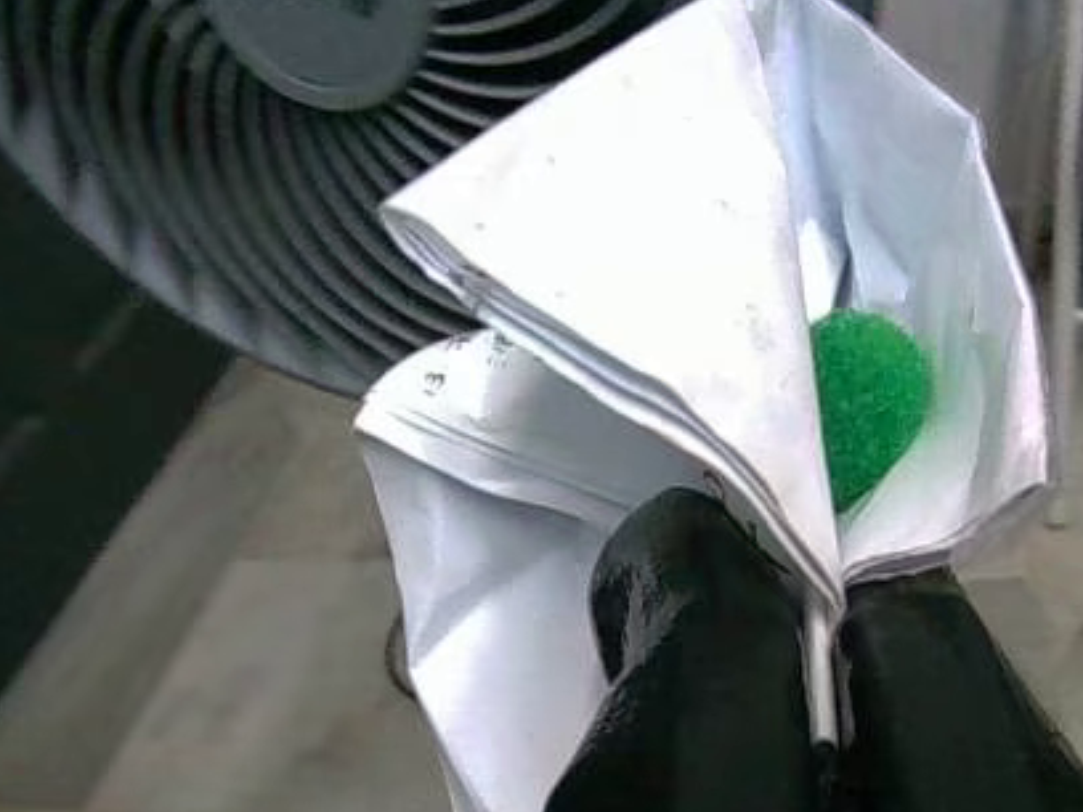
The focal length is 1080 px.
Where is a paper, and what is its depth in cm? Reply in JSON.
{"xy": [646, 240], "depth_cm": 9.0}
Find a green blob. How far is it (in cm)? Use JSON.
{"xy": [871, 367], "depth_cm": 10.1}
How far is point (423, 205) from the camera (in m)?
0.091
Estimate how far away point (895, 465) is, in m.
0.095
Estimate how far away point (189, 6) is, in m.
0.277
